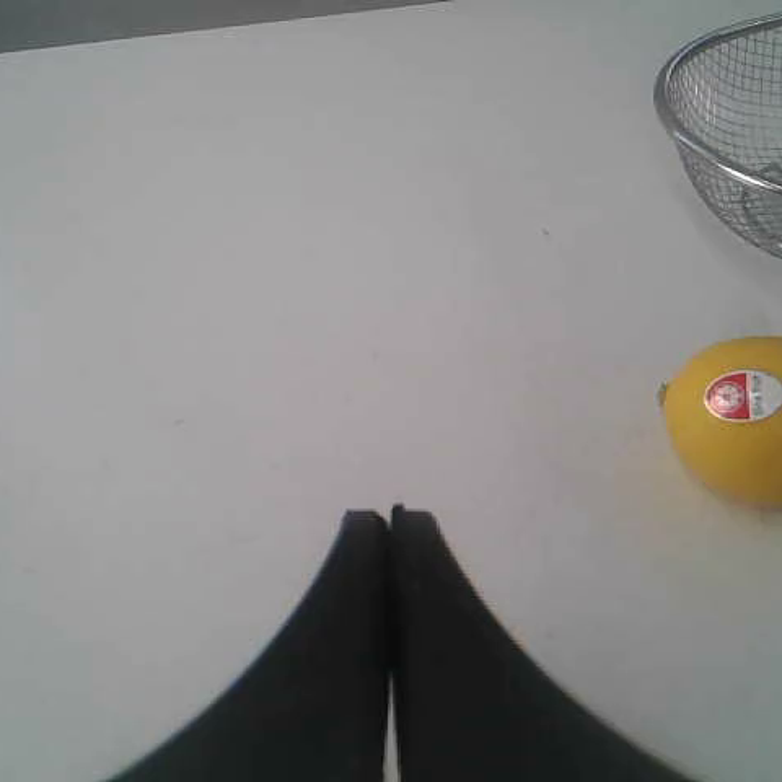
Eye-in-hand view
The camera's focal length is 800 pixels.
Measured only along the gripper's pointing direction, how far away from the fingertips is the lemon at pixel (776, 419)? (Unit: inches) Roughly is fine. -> about 5 in
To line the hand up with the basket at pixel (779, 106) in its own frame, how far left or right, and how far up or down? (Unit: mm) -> 219 mm right, 43 mm up
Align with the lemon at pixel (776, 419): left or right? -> right
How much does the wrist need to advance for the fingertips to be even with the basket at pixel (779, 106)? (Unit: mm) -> about 362 mm
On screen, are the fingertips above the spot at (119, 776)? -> yes
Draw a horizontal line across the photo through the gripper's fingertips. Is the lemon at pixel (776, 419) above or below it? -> above
